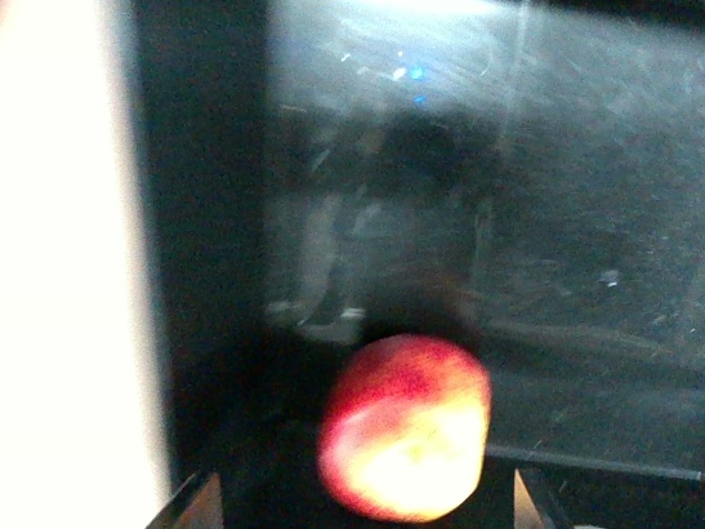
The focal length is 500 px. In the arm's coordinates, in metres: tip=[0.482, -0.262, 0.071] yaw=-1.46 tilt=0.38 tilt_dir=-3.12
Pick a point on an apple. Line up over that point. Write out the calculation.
Apple: at (402, 436)
Spot straight below the gripper: (379, 407)
Gap right in the picture ≈ 0.009 m
Gap up in the picture ≈ -0.010 m
Picture right, in the arm's axes = (cos(yaw), sin(yaw)) = (cos(-1.46), sin(-1.46)) = (0.111, -0.994)
Picture up, in the arm's axes = (-sin(yaw), cos(yaw)) = (0.994, 0.111)
Move = gap right × picture right + gap up × picture up = 0.009 × (0.111, -0.994) + (-0.010) × (0.994, 0.111) = (-0.009, -0.010) m
New position = tip + move = (0.482, -0.262) + (-0.009, -0.010) = (0.473, -0.272) m
Distance to move = √((-0.009)² + (-0.010)²) = 0.013 m
Lined up before the move (within 0.02 m)? 0.013 < 0.02, so yes
